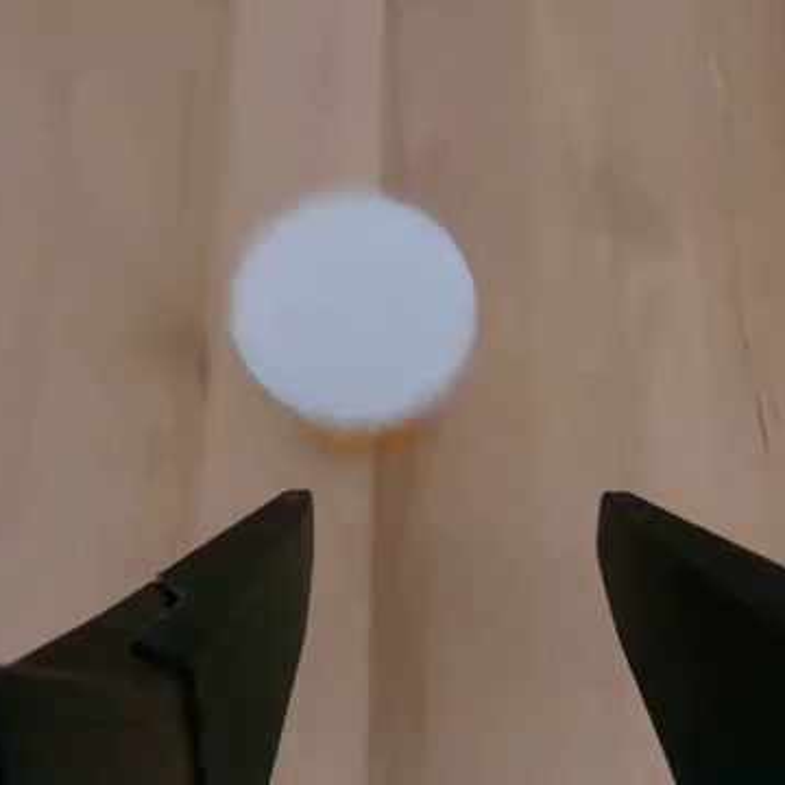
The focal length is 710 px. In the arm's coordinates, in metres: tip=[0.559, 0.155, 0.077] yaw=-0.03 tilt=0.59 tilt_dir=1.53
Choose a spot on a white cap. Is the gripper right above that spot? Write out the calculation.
White cap: at (352, 304)
Where the gripper would land: (439, 538)
Error right in the image ≈ -0.019 m
Error up in the image ≈ 0.035 m
Image right, in the arm's axes = (cos(yaw), sin(yaw)) = (cos(-0.03), sin(-0.03)) = (1.000, -0.030)
Image up, in the arm's axes = (-sin(yaw), cos(yaw)) = (0.030, 1.000)
Move = error right × image right + error up × image up = -0.019 × (1.000, -0.030) + 0.035 × (0.030, 1.000) = (-0.018, 0.036) m
New position = tip + move = (0.559, 0.155) + (-0.018, 0.036) = (0.541, 0.191) m
Length of the move = √((-0.018)² + 0.036²) = 0.040 m
Lined up (within 0.02 m)? 0.040 ≥ 0.02, so no
